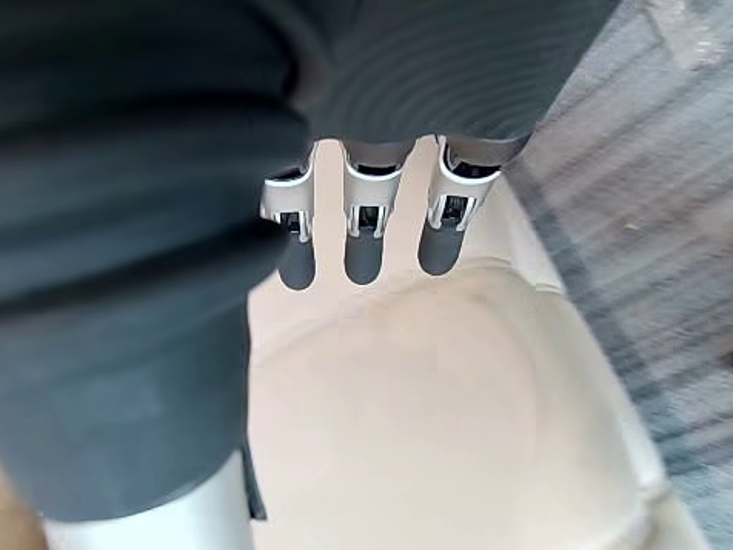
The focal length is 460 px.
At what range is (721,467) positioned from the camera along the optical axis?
1.611 feet

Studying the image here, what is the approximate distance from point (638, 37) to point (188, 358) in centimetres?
65.0

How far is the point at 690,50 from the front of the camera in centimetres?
53.2

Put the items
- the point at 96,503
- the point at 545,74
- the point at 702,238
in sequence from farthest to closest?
1. the point at 702,238
2. the point at 545,74
3. the point at 96,503

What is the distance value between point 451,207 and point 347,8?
0.093m

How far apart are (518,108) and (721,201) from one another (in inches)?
21.01

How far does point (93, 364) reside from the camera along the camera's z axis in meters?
0.054

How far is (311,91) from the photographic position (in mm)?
74

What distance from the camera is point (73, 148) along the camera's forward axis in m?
0.045

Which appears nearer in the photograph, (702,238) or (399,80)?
(399,80)

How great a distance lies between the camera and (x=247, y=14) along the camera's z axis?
0.055m

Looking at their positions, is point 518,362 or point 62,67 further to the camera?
point 518,362

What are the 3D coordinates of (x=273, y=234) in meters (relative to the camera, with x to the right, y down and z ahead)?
(-0.014, -0.006, 0.069)

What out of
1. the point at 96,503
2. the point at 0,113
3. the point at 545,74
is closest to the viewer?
the point at 0,113

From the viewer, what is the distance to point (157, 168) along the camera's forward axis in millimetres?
51

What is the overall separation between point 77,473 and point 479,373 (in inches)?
9.05

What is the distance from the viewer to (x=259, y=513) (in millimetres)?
91

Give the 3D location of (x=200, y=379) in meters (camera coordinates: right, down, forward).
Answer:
(-0.024, 0.015, 0.064)

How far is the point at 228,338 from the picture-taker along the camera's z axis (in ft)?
0.219

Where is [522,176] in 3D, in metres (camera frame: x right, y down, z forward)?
(0.193, -0.121, 0.613)

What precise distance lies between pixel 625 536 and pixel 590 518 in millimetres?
25

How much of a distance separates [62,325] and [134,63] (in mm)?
30

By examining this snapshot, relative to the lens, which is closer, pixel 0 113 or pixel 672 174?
pixel 0 113
